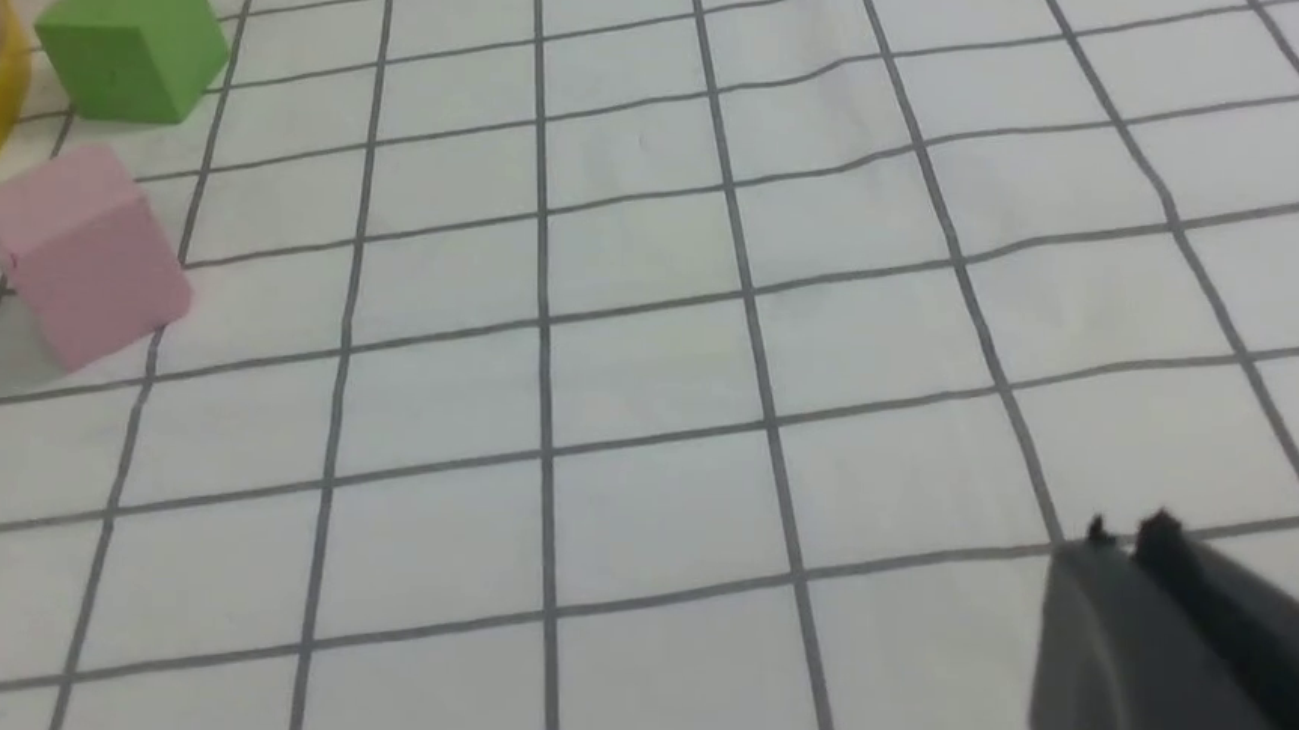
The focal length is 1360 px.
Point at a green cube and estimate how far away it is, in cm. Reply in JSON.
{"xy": [130, 30], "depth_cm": 38.9}
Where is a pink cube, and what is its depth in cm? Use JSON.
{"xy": [83, 249], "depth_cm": 32.2}
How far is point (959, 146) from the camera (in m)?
0.35
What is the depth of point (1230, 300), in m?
0.30
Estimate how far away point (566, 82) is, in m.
0.40
